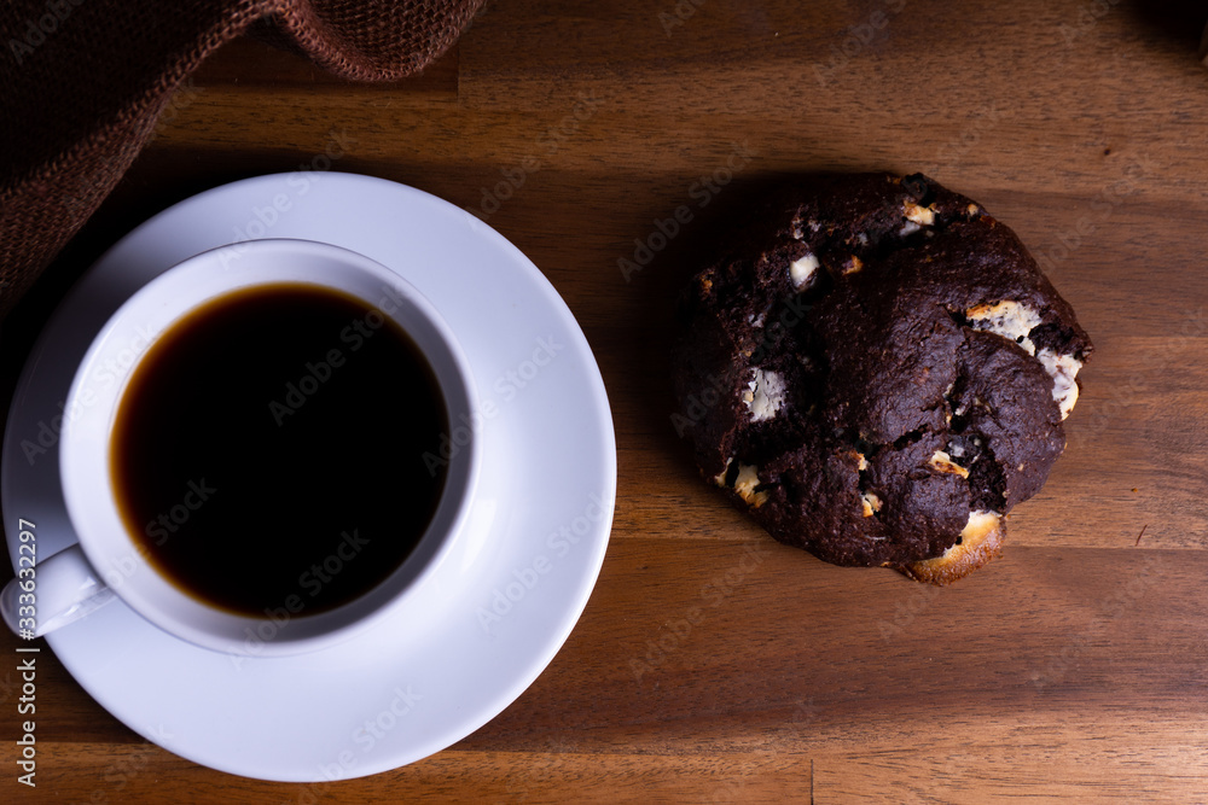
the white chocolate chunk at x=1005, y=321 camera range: 26 centimetres
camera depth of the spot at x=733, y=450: 26 centimetres
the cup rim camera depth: 22 centimetres
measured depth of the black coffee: 24 centimetres
